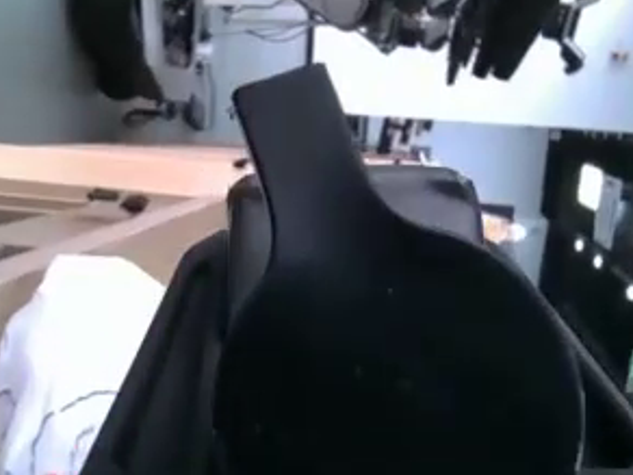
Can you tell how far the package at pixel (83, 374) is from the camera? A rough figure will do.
0.3 m
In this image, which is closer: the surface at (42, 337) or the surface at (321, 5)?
The surface at (42, 337)
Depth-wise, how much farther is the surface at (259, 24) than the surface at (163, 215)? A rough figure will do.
2.5 m
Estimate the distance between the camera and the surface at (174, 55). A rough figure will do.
2.0 m
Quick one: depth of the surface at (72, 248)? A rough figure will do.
0.4 m
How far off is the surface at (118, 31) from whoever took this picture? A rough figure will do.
1.8 m
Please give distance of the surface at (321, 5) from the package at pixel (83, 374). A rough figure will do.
1.7 m
